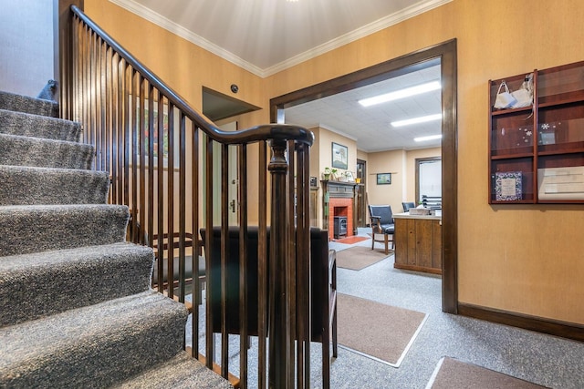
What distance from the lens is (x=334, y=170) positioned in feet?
21.7

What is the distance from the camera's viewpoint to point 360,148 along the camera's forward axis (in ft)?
30.0

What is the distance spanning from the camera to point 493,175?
2.18 m

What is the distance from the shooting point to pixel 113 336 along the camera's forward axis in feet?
2.94

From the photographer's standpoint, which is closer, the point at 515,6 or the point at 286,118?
the point at 515,6

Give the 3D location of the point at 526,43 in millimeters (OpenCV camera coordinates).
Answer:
(1845, -1194, 2062)

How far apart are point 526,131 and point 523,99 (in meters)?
0.25

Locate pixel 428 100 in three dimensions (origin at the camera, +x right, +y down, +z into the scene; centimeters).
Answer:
(246, -170, 472)

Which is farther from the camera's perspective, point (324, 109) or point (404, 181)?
point (404, 181)

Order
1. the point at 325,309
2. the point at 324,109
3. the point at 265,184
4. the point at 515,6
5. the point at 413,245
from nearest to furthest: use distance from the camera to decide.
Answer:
the point at 265,184 < the point at 325,309 < the point at 515,6 < the point at 413,245 < the point at 324,109

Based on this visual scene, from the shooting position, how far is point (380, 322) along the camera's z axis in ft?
7.23

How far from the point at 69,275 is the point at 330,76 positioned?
10.0 feet

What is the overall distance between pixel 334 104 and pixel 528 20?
10.1 ft

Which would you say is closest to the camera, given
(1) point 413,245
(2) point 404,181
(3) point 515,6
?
(3) point 515,6

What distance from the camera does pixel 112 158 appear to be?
1.60 m

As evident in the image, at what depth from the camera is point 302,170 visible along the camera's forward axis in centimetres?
85

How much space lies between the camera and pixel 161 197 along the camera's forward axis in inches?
48.6

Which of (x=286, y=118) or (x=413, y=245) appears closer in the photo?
(x=413, y=245)

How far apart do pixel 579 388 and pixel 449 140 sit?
1.81 meters

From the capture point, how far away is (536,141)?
201 centimetres

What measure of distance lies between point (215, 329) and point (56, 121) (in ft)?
5.96

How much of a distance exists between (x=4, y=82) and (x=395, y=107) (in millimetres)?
5482

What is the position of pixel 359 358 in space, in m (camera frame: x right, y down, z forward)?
(0.44, 1.07, 1.70)
